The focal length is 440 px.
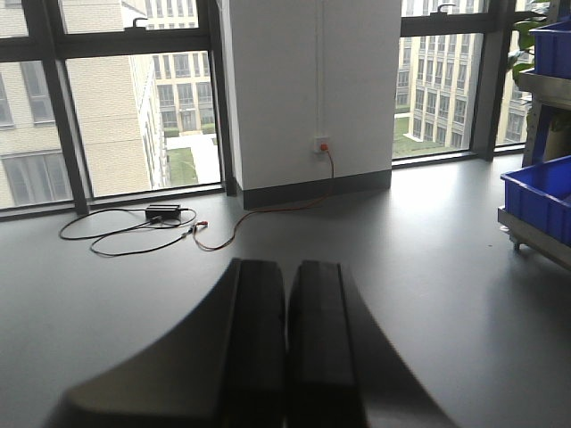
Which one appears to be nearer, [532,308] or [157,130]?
[532,308]

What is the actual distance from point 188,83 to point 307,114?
2.291 ft

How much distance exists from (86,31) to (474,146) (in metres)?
2.544

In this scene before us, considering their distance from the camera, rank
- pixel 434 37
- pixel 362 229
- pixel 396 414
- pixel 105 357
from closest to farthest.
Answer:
pixel 396 414 < pixel 105 357 < pixel 362 229 < pixel 434 37

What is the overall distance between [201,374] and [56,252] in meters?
2.254

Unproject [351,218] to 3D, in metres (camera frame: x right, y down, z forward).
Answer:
(0.398, 0.126, 2.253)

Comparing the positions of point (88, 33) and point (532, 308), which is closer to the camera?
point (532, 308)

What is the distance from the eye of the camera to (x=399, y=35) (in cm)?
233.0

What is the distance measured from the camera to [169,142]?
2551 millimetres

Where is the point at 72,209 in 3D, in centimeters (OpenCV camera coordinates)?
(-114.7, 8.3, 250.2)

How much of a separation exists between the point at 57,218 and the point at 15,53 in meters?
0.877

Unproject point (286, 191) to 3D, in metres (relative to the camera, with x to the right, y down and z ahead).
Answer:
(0.067, -0.018, 2.438)

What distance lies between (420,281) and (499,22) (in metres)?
1.907

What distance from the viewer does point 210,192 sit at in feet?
8.681

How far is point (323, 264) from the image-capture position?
112mm

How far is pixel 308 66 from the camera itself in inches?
88.54

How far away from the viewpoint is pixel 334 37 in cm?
223.5

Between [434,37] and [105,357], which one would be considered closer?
[105,357]

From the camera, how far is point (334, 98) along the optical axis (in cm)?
234.1

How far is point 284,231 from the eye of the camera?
2162 mm

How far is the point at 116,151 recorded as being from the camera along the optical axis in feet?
8.215

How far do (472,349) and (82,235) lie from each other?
1.808m

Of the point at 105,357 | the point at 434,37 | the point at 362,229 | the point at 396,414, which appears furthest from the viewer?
the point at 434,37
